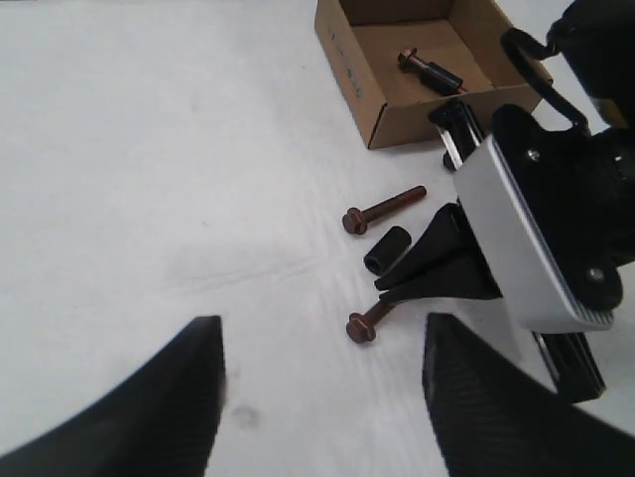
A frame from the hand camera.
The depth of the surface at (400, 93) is 17.0 inches.
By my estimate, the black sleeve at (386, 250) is 12.8 inches from the camera.
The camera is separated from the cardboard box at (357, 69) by 15.1 inches.
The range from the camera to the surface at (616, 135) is 7.5 inches.
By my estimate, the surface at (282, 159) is 14.8 inches from the camera.
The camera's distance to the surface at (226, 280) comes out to 12.4 inches.
